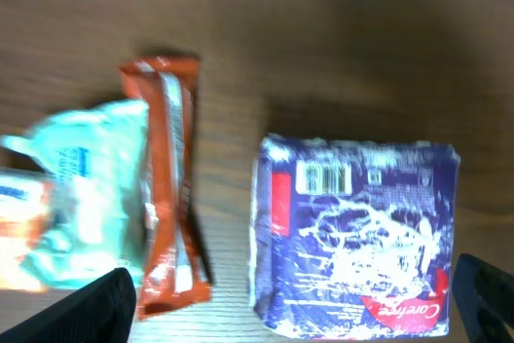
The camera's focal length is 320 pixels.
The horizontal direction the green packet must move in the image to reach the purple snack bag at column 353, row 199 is right.
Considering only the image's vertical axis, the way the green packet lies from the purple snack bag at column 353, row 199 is up.
